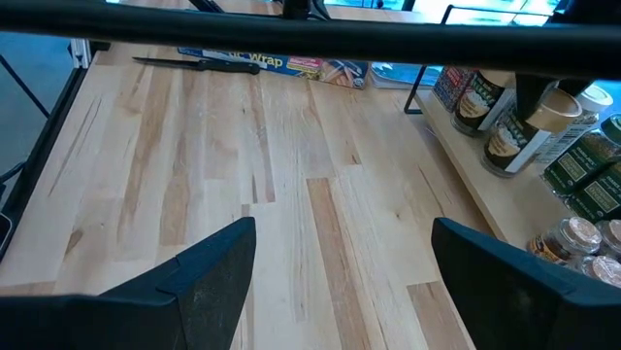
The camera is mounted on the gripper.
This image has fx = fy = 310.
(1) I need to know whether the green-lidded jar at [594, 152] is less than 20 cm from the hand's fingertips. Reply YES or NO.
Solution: NO.
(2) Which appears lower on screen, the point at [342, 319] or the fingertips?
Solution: The point at [342, 319].
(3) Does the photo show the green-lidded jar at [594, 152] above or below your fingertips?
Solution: Above.
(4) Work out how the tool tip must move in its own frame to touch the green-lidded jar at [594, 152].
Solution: Right by 31.5 cm, down by 4.5 cm, forward by 25.7 cm.
